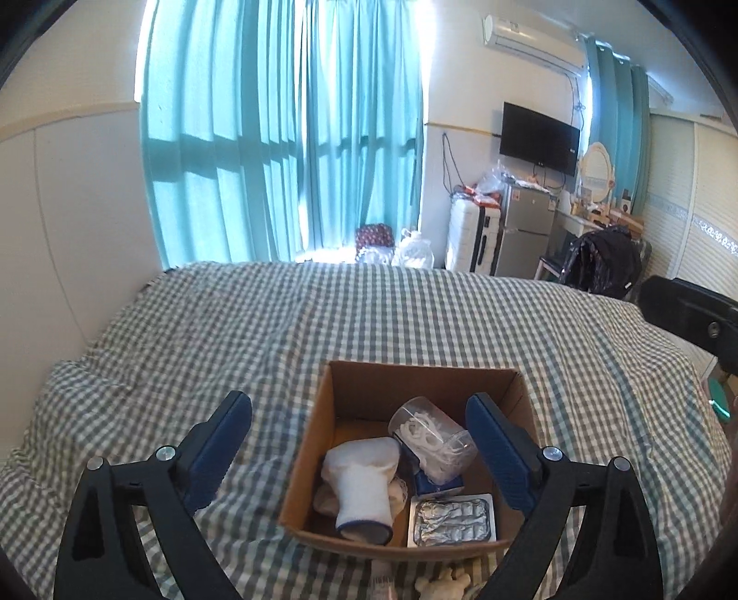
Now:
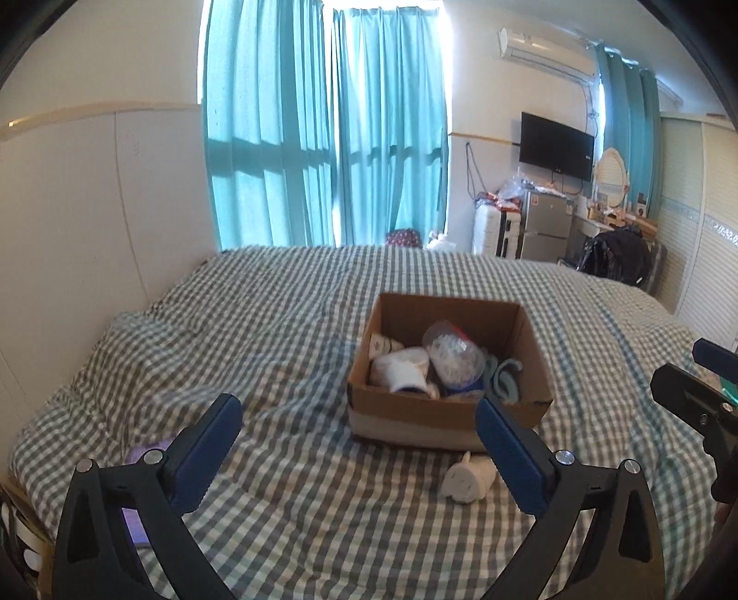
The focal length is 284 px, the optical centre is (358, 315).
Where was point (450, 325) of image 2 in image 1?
[428, 402]
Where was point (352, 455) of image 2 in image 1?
[302, 566]
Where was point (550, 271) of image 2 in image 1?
[541, 291]
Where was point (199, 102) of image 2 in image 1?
[137, 99]
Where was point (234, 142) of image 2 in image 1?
[183, 141]
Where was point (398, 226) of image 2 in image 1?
[368, 221]
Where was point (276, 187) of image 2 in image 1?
[233, 186]
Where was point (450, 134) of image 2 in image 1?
[426, 124]
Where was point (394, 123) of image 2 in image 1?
[366, 113]
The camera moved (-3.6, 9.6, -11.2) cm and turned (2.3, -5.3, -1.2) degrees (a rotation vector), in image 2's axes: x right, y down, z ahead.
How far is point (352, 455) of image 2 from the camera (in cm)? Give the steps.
Match in image 1: (302, 566)
Lens distortion: too large to triangulate
Depth ≈ 30.5 cm
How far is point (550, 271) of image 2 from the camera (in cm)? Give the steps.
Match in image 1: (541, 291)
Lens distortion: too large to triangulate
Depth ≈ 61.1 cm
